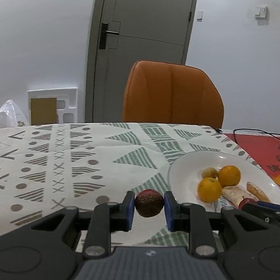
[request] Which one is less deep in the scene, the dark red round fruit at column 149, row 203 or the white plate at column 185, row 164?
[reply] The dark red round fruit.
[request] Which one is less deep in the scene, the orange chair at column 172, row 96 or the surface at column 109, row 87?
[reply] The orange chair at column 172, row 96.
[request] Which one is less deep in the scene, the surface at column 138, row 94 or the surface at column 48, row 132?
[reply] The surface at column 48, row 132.
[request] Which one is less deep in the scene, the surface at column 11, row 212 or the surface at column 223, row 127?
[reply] The surface at column 11, row 212.
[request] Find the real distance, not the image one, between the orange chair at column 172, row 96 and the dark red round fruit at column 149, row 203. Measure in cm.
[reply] ~72.3 centimetres.
